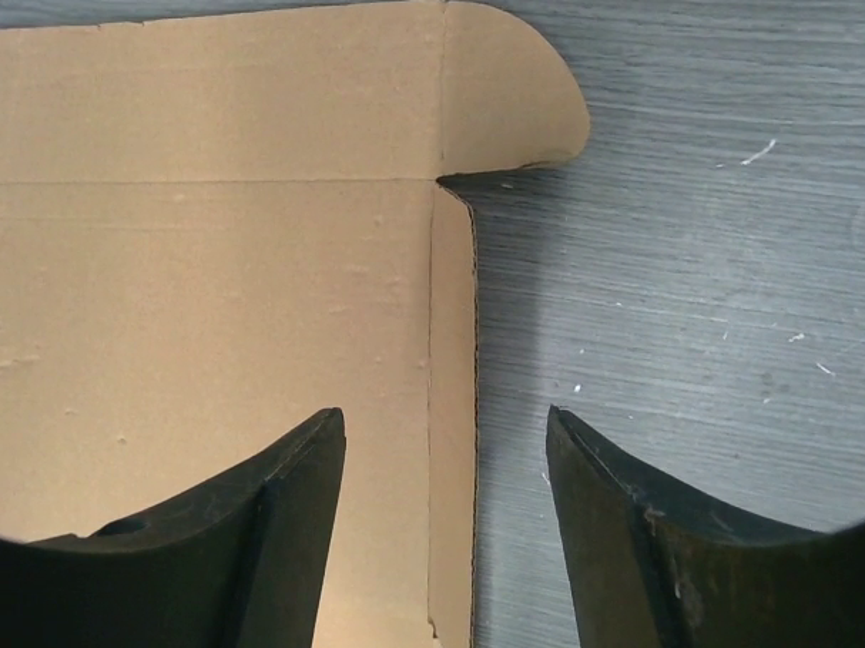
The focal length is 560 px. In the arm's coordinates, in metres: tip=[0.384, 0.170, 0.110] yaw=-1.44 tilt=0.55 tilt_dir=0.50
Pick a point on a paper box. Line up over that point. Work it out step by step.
Paper box: pixel (238, 249)
Going straight down, the gripper lands at: (492, 310)
Gap right in the image ≈ -0.113 m
Gap up in the image ≈ 0.022 m
Image right, in the arm's axes = (cos(yaw), sin(yaw)) = (cos(-1.44), sin(-1.44)) = (0.130, -0.991)
Image up, in the arm's axes = (-sin(yaw), cos(yaw)) = (0.991, 0.130)
Move = gap right × image right + gap up × image up = -0.113 × (0.130, -0.991) + 0.022 × (0.991, 0.130) = (0.007, 0.115) m
New position = tip + move = (0.384, 0.170) + (0.007, 0.115) = (0.391, 0.285) m
Distance to move = √(0.007² + 0.115²) = 0.115 m
Lined up before the move (within 0.02 m)? 0.115 ≥ 0.02, so no
